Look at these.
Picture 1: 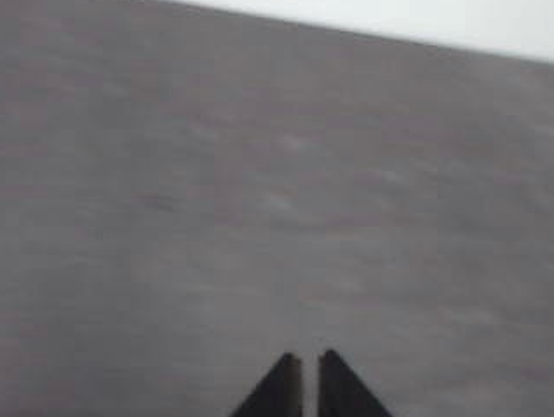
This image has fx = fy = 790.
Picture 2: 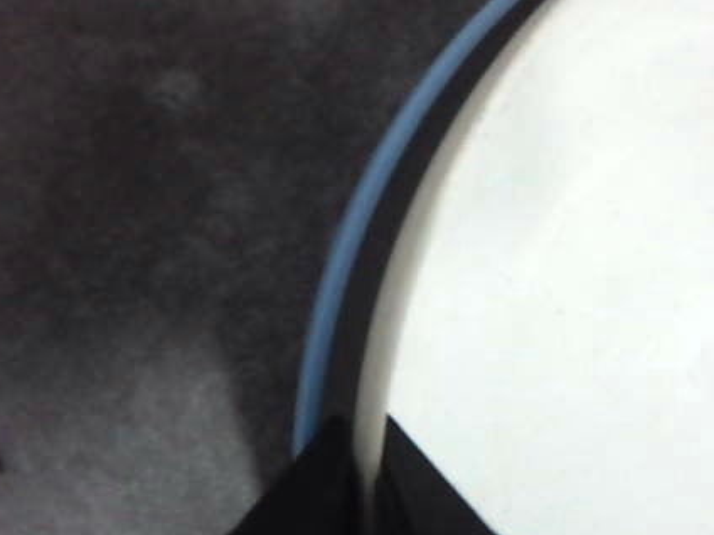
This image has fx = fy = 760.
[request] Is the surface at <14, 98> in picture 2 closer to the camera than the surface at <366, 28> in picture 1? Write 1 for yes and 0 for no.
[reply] 1
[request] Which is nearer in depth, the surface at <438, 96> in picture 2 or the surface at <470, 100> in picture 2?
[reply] the surface at <470, 100> in picture 2
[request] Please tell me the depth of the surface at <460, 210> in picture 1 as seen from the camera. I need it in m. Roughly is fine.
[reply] approx. 0.56 m
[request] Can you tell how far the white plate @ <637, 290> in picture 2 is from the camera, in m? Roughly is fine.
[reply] approx. 0.15 m
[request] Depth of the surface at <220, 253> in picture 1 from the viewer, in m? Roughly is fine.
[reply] approx. 0.48 m
